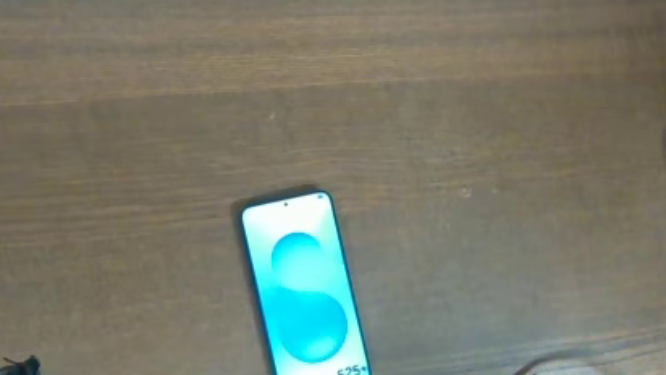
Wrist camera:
What is the distance between the phone @ (309, 303) and the spot at (288, 18), measured point to point? Roughly is fine. Tell me briefly.
Answer: I'd say 236 mm.
How far away from the viewer does the spot at (653, 113) sit? Roughly is fine. Tell me briefly.
Answer: Around 548 mm.
I want to know how far the phone @ (309, 303) is from the camera. Roughly is fine. Tell me briefly.
Answer: I'd estimate 406 mm.
